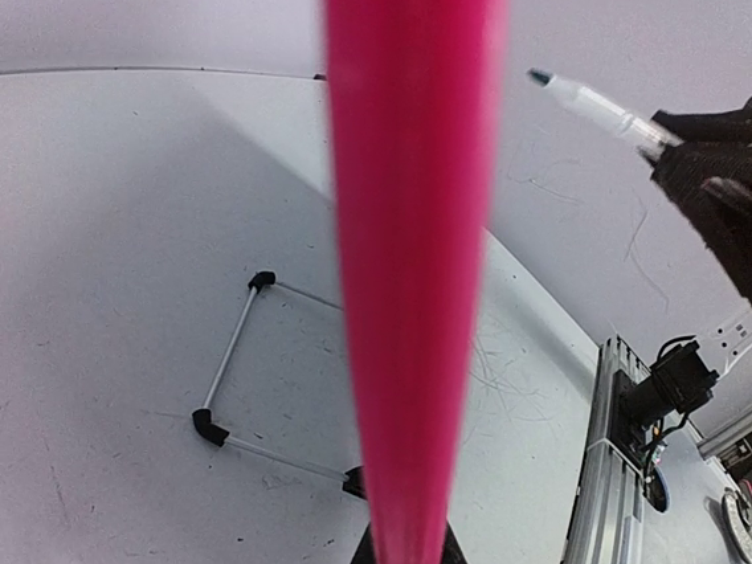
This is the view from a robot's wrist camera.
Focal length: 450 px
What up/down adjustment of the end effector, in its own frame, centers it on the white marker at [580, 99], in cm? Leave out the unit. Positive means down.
-9.0
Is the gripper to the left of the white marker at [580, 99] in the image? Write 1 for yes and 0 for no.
1
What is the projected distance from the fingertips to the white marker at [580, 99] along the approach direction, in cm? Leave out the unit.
5.7
